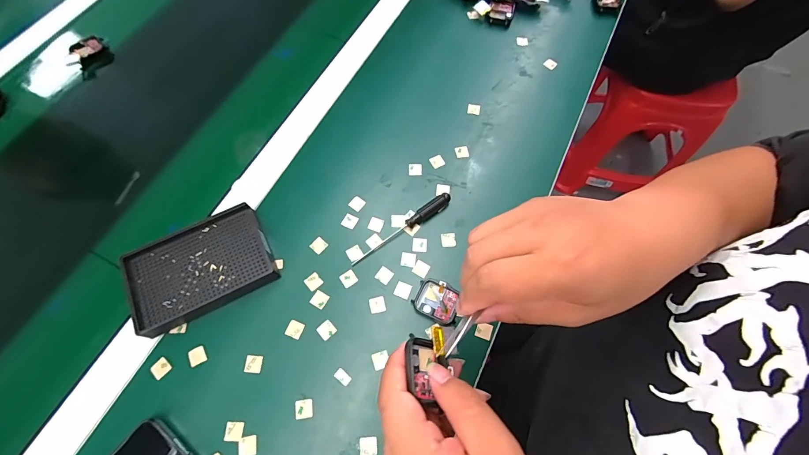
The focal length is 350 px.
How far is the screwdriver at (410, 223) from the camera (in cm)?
39.1
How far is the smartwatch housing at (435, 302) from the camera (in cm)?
35.9
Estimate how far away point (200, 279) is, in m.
0.358
